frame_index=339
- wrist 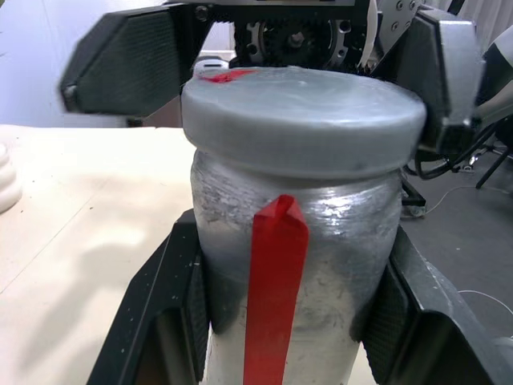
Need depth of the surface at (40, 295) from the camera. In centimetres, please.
Looks like 28.5 centimetres.
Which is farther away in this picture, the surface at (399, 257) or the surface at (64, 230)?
The surface at (64, 230) is further.
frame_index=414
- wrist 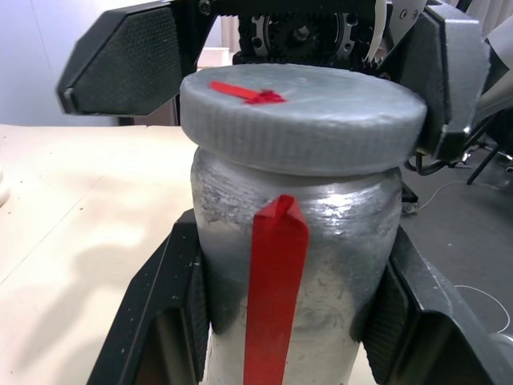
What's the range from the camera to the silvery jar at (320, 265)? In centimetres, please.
It's 5.8 centimetres away.
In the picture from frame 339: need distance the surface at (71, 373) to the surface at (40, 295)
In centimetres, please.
~9.8 centimetres
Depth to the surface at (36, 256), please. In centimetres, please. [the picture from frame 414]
The camera is 33.0 centimetres from the surface at (36, 256).
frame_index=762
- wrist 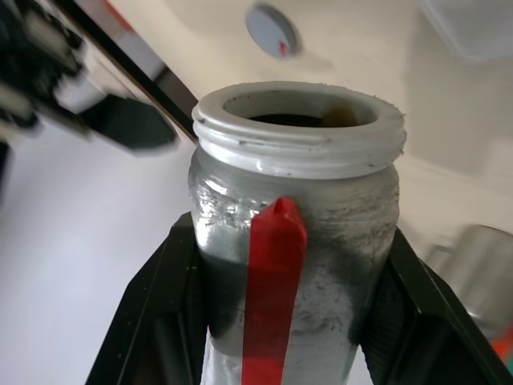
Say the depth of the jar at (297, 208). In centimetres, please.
Roughly 5.7 centimetres.
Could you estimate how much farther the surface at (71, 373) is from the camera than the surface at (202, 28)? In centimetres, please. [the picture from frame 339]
Approximately 11.7 centimetres.
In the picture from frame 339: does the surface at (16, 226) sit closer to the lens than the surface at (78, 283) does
No
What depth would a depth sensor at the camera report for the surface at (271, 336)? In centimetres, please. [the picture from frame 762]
That's 6.7 centimetres.
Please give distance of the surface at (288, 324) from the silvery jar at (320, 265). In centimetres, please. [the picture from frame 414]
Estimated: 1.5 centimetres.
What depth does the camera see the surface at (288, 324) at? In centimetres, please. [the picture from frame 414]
I'd say 6.4 centimetres.
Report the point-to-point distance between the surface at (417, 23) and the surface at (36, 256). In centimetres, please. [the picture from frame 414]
Looks like 38.7 centimetres.
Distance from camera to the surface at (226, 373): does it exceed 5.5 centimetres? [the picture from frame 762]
Yes
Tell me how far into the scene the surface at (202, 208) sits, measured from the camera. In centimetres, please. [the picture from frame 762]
The camera is 6.6 centimetres from the surface at (202, 208).
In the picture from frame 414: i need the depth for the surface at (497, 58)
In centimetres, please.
Maybe 26.1 centimetres.
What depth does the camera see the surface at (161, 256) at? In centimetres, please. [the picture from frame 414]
Depth: 6.9 centimetres.
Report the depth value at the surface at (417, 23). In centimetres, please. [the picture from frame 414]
It's about 7.7 centimetres away.
